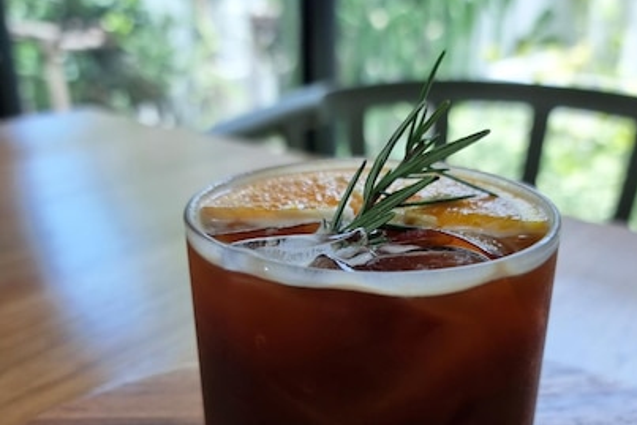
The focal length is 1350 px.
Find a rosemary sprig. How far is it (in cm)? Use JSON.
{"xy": [407, 169], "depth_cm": 31.9}
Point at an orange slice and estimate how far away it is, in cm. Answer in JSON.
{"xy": [327, 196], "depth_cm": 32.8}
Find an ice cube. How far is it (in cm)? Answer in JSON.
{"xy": [312, 250], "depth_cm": 29.4}
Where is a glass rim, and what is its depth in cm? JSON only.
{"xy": [367, 278], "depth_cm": 28.2}
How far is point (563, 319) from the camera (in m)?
0.471
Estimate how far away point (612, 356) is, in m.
0.442
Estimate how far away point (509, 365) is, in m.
0.306
